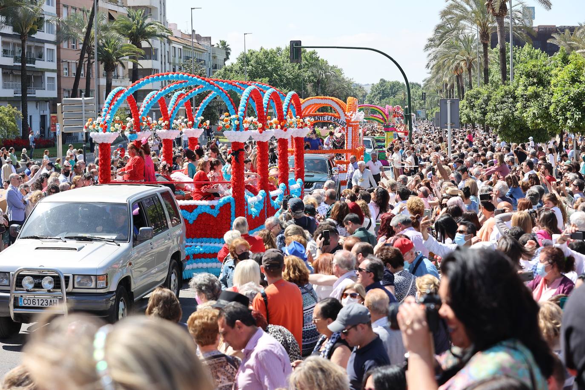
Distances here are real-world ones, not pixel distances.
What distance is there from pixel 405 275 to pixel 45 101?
69.1 metres

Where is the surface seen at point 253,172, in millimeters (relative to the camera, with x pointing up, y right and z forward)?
(565, -996, 18531)

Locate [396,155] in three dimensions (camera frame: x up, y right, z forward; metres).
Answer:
(1.30, 3.41, 24.14)

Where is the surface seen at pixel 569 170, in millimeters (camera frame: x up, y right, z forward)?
(539, 5996, 15867)

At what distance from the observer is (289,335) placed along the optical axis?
18.1 feet

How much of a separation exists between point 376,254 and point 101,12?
6557cm

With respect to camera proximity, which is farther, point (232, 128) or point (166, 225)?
point (232, 128)

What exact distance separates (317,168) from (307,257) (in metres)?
13.7

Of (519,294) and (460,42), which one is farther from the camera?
(460,42)

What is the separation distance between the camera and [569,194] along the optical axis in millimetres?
14039

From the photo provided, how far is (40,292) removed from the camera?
8625 millimetres

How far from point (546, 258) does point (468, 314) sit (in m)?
4.03

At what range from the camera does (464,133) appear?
187 feet

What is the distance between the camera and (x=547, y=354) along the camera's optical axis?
2596 millimetres

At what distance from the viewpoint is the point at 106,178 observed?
14742mm

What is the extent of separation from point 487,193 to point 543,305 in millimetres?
6282

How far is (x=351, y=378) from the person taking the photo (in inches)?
187

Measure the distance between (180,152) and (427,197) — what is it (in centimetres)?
1458

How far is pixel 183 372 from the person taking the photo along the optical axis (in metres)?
1.77

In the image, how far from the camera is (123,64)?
6028 centimetres

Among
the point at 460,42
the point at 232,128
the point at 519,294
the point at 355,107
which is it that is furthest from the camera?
the point at 460,42

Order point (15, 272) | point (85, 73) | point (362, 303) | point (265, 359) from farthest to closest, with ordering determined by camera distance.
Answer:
point (85, 73) → point (15, 272) → point (362, 303) → point (265, 359)

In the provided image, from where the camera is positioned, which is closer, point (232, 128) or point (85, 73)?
point (232, 128)
